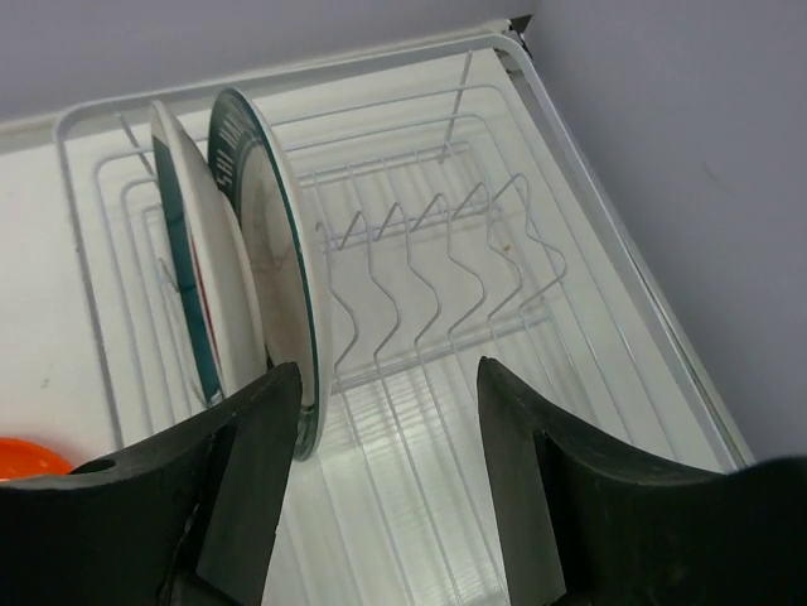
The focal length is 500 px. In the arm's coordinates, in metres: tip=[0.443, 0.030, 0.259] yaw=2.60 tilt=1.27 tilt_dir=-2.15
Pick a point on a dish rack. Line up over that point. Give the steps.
Dish rack: at (472, 240)
Spot straight below the gripper: (363, 454)
Error right in the image ≈ 0.088 m
Error up in the image ≈ 0.177 m
Image right, in the arm's axes = (cos(yaw), sin(yaw)) = (cos(2.60), sin(2.60)) = (-0.857, 0.516)
Image up, in the arm's axes = (-sin(yaw), cos(yaw)) = (-0.516, -0.857)
Move = error right × image right + error up × image up = 0.088 × (-0.857, 0.516) + 0.177 × (-0.516, -0.857) = (-0.167, -0.106) m
Target = tip + move = (0.443, 0.030) + (-0.167, -0.106) = (0.276, -0.076) m
Length of the move = √((-0.167)² + (-0.106)²) = 0.198 m
Lined up before moving (within 0.02 m)? 0.198 ≥ 0.02, so no
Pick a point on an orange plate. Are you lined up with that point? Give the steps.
Orange plate: at (23, 460)
Spot straight below the gripper: (363, 454)
Error right in the image ≈ -0.219 m
Error up in the image ≈ -0.007 m
Image right, in the arm's axes = (cos(yaw), sin(yaw)) = (cos(2.60), sin(2.60)) = (-0.857, 0.516)
Image up, in the arm's axes = (-sin(yaw), cos(yaw)) = (-0.516, -0.857)
Move = error right × image right + error up × image up = -0.219 × (-0.857, 0.516) + (-0.007) × (-0.516, -0.857) = (0.191, -0.107) m
Target = tip + move = (0.443, 0.030) + (0.191, -0.107) = (0.634, -0.077) m
Length of the move = √(0.191² + (-0.107)²) = 0.219 m
Lined up (within 0.02 m)? 0.219 ≥ 0.02, so no
